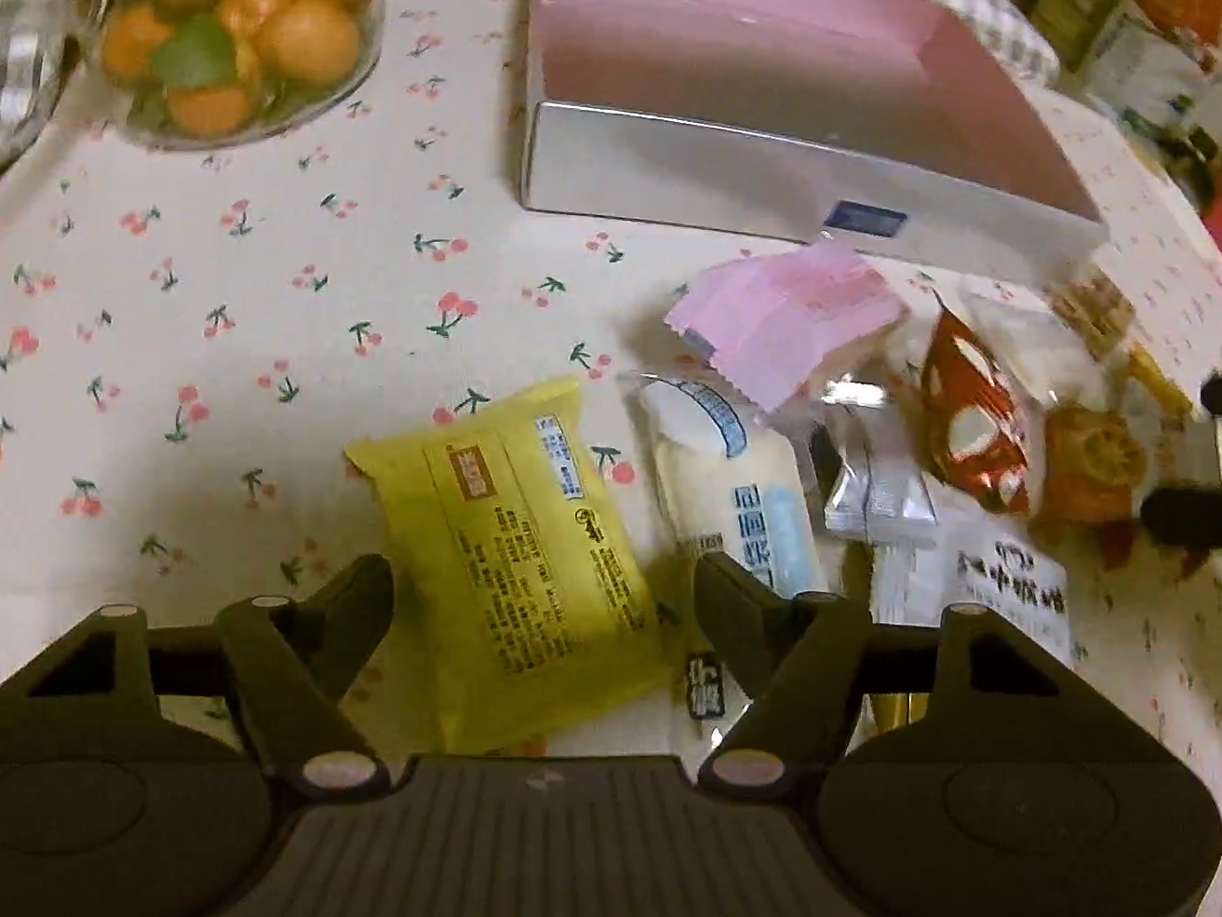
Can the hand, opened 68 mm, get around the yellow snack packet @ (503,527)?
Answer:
yes
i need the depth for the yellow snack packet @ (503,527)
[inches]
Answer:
Measured from the camera, the yellow snack packet @ (503,527) is 6.1 in away.
